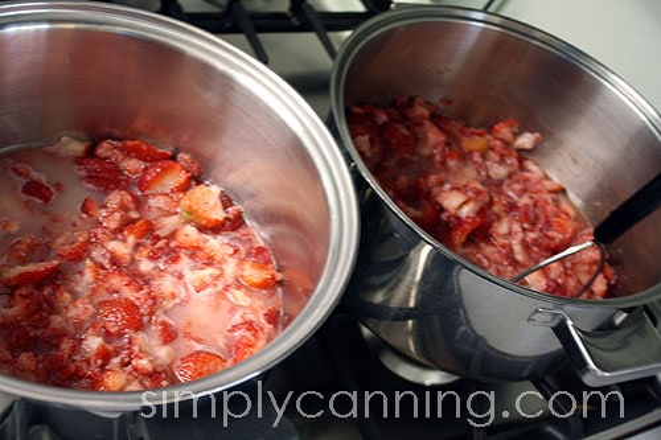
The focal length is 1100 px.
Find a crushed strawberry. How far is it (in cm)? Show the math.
Location: (163, 177)
Edges: (138, 181), (189, 173)
Size in the image = √((189 - 138)² + (181 - 173)²) = 52 px
True size ≈ 2.9 cm
Distance from the camera = focal length · true size / size in the image = 1100 · 2.9 / 52 = 61.3 cm
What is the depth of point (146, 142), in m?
0.623
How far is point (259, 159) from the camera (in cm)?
60.0
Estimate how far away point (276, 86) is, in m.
0.565
